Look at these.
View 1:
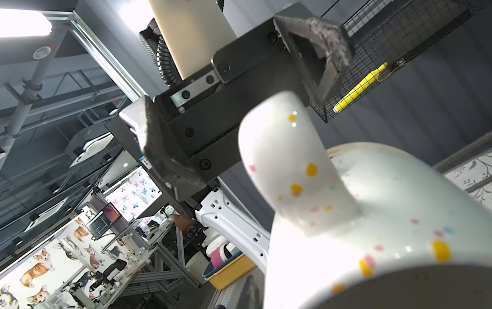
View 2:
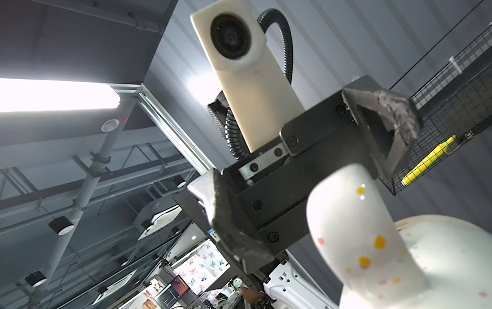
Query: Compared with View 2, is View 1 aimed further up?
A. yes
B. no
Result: B
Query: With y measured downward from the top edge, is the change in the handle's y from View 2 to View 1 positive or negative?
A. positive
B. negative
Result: B
